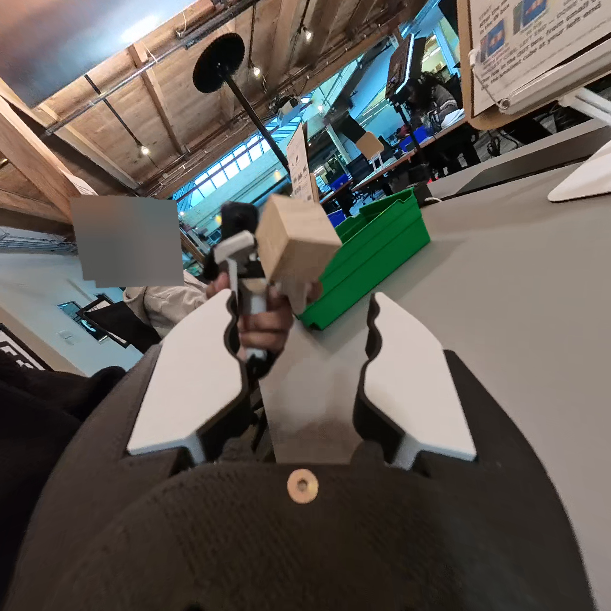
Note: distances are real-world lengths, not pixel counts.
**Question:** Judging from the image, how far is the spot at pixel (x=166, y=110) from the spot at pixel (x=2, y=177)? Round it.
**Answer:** Approximately 7 feet

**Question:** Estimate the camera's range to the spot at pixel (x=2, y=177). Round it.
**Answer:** Approximately 11 feet

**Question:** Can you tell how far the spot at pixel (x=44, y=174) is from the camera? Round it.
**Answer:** Approximately 5 feet

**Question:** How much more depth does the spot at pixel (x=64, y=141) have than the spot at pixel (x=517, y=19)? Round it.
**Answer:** Approximately 10 feet

